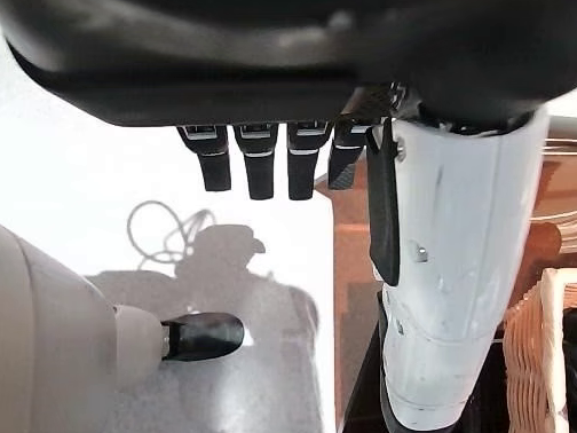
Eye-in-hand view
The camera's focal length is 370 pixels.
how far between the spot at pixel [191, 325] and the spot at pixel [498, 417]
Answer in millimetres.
Somewhere around 352 mm.
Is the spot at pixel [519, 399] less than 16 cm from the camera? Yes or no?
No.
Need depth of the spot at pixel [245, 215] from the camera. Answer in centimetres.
56.7 cm, roughly.
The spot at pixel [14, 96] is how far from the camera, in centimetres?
I'd estimate 55.5 cm.
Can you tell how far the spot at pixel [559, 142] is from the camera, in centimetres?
Estimated at 30.2 cm.
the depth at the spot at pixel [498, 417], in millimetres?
Roughly 261 mm.
